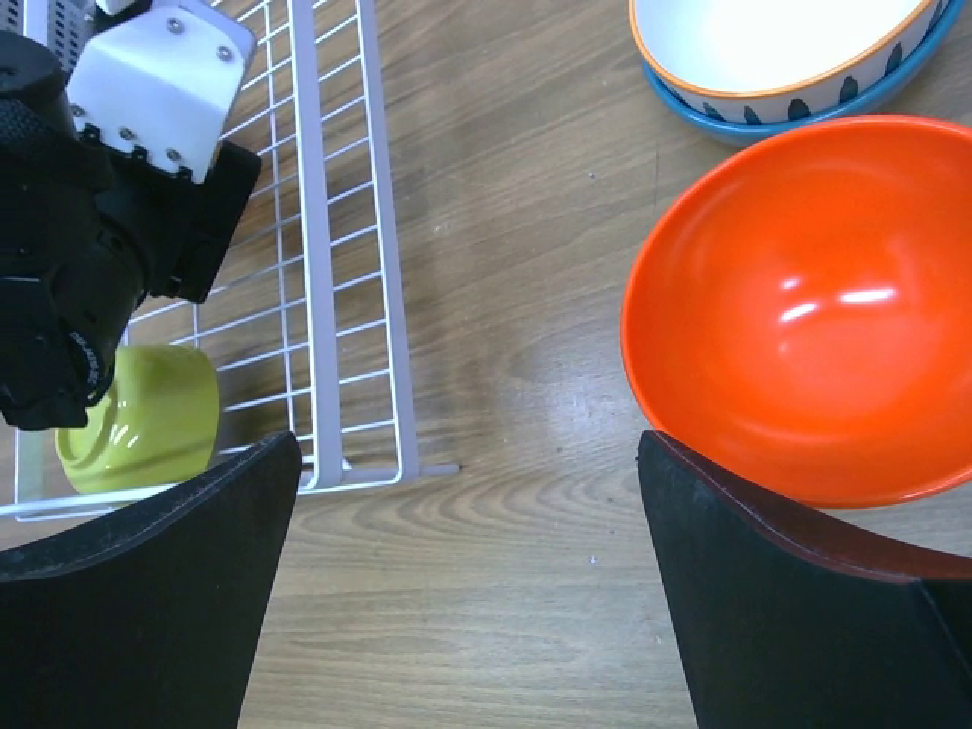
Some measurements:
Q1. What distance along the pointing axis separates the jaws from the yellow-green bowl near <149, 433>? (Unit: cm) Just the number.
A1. 10.7

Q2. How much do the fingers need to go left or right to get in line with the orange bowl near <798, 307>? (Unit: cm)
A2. 11.3 to the right

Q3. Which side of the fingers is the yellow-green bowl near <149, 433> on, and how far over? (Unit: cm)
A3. 18.6 to the left

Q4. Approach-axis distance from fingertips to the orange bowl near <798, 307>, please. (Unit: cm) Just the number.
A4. 6.6

